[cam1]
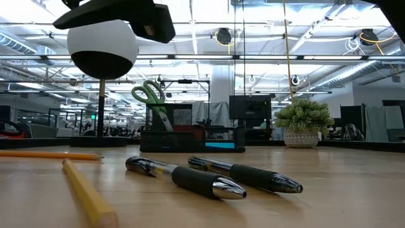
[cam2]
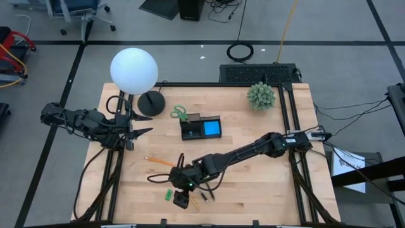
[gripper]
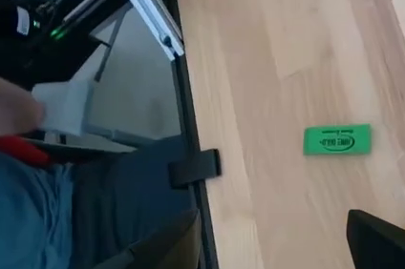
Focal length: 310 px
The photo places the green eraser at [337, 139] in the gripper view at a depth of 8.5 inches.
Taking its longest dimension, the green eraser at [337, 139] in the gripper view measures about 1.8 inches.
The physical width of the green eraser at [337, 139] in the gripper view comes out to 0.8 inches.
